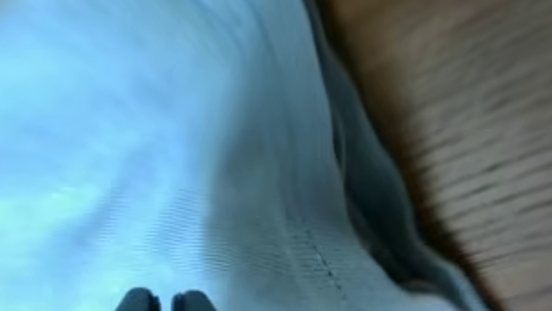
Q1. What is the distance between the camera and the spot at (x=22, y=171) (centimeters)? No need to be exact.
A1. 14 cm

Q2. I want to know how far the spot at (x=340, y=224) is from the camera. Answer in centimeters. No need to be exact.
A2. 13 cm

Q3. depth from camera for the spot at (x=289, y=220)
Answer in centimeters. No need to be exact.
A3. 13 cm

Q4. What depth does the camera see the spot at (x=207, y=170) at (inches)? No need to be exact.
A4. 5 in

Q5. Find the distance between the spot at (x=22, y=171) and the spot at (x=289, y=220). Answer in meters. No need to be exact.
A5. 0.07 m

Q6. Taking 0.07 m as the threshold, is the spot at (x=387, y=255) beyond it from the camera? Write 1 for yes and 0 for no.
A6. 1

